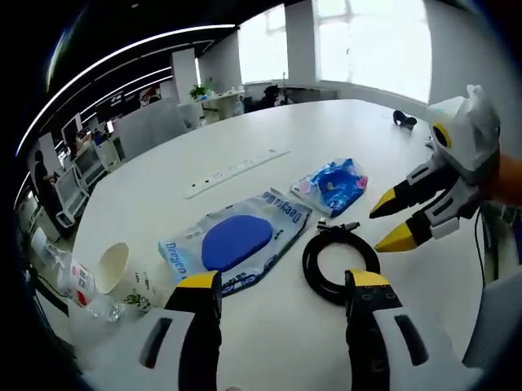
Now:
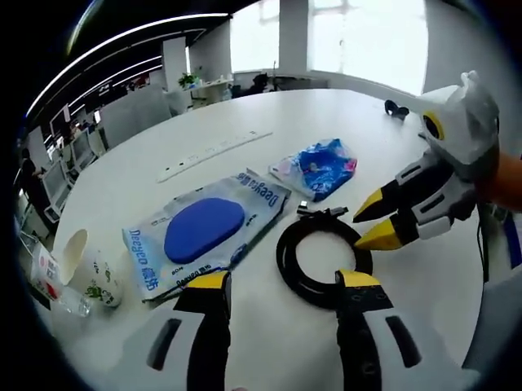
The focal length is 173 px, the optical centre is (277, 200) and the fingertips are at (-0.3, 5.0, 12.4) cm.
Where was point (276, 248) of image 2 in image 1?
[302, 258]
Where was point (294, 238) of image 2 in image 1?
[315, 248]
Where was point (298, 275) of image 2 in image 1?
[320, 279]
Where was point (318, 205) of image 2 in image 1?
[335, 221]
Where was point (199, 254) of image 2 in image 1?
[235, 264]
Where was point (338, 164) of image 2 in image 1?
[350, 182]
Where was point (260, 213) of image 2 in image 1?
[286, 228]
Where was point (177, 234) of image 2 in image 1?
[213, 246]
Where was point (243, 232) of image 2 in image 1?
[272, 245]
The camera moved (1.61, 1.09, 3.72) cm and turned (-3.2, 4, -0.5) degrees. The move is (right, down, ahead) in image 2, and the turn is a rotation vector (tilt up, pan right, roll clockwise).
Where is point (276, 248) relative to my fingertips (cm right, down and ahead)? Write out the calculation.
In image 1: (302, 258)
Lens distortion: small
Without the rotation = (302, 258) rotated by (3.2, -4, 0.5) degrees = (289, 247)
Parallax in x = 289 - 276 = 13 px
Pixels from centre = 289 - 277 = 12 px
Depth = (focal length * move right - pixels from centre * move ahead) / parallax = (173 * 1.61 - 12 * 3.72) / 13 = (278.53 - 44.64) / 13 = 233.89 / 13 = 18.0 cm
Right of the camera = (x - centre x) * depth / focal length = (276 - 277) * 18.0 / 173 = -0.1 cm
Down from the camera = (y - centre y) * depth / focal length = (248 - 200) * 18.0 / 173 = 5.0 cm
From the fingertips = (right, down, depth) - fingertips = (-0.1, 5.0, 18.0) - (-0.3, 5.0, 12.4) = (0.2, 0.0, 5.6) cm
Between the fingers? no
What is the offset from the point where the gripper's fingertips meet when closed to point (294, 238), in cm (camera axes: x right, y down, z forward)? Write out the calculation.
In image 1: (315, 248)
Lens distortion: small
Without the rotation = (315, 248) rotated by (3.2, -4, 0.5) degrees = (302, 237)
Parallax in x = 302 - 294 = 8 px, too small to triangulate
Estimated depth: about 18.3 cm
Right of the camera = (x - centre x) * depth / focal length = (294 - 277) * 18.3 / 173 = 1.8 cm
Down from the camera = (y - centre y) * depth / focal length = (238 - 200) * 18.3 / 173 = 4.0 cm
From the fingertips = (right, down, depth) - fingertips = (1.8, 4.0, 18.3) - (-0.3, 5.0, 12.4) = (2.1, -1.0, 5.9) cm
Between the fingers? no
